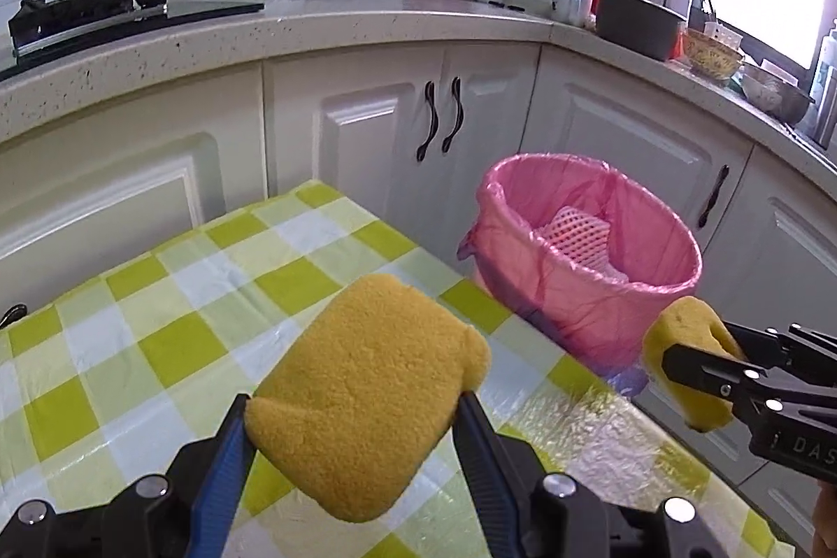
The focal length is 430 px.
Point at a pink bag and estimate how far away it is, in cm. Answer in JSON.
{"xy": [596, 315], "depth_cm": 30.6}
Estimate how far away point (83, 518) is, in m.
0.065
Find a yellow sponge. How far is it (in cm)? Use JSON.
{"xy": [359, 400], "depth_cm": 11.2}
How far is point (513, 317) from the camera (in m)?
0.353
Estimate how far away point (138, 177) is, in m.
0.366
